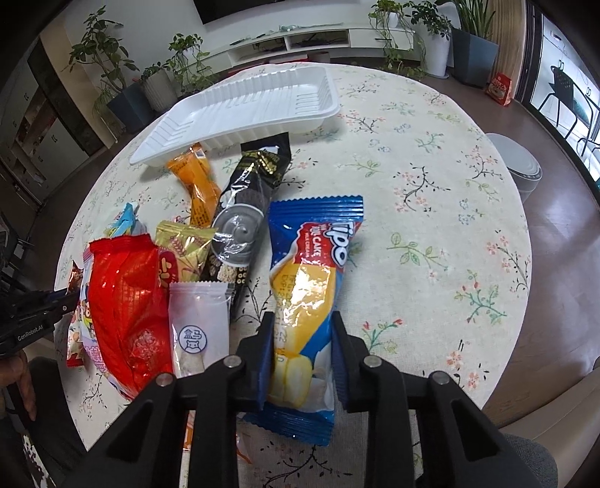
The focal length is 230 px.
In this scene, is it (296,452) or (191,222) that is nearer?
(296,452)

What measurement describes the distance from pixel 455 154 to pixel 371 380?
22.2cm

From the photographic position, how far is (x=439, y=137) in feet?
0.615

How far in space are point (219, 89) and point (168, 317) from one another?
1.249ft

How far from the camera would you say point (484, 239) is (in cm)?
13.2

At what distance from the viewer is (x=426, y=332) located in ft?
0.374

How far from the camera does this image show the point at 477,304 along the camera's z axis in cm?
11.3

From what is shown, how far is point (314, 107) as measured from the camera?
0.802 feet

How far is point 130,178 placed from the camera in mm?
266

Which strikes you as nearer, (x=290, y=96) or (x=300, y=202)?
(x=300, y=202)

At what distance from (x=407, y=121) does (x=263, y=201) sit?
0.640 feet

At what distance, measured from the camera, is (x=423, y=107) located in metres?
0.218

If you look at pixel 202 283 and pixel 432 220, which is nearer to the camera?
pixel 202 283

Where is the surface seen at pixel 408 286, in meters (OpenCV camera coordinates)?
(0.065, 0.016, 0.129)

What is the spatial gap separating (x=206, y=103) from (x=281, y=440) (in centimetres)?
46.3

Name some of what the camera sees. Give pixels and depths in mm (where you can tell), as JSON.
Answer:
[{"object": "small white packet", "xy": [199, 319], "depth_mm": 106}, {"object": "black packet", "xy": [248, 210], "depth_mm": 145}, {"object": "orange packet", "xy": [199, 184], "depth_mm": 176}, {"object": "red bag", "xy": [128, 300], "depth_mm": 90}, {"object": "grey bin", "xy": [521, 165]}, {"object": "tray", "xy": [255, 101], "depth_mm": 283}]

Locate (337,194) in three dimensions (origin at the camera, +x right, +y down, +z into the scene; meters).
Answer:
(0.028, -0.051, 0.173)

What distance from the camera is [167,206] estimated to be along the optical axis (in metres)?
0.208
